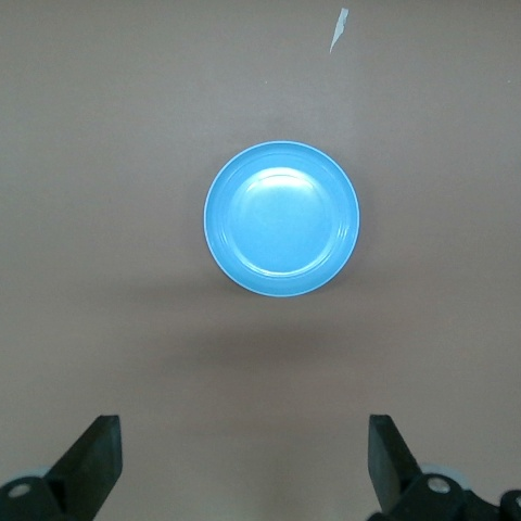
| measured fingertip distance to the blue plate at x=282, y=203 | 16 inches |
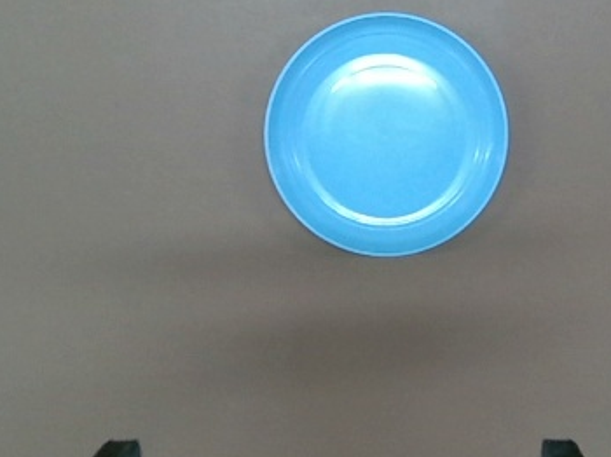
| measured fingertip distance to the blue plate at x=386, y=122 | 17 inches |
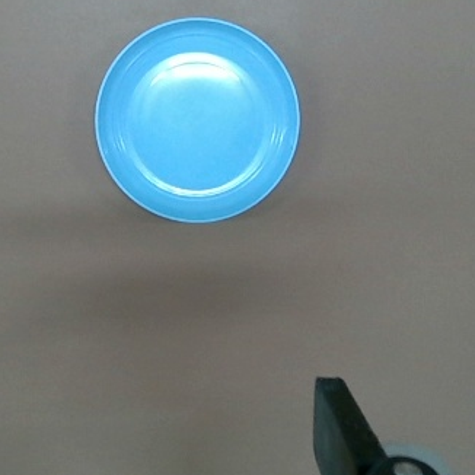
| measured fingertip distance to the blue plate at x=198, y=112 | 16 inches |
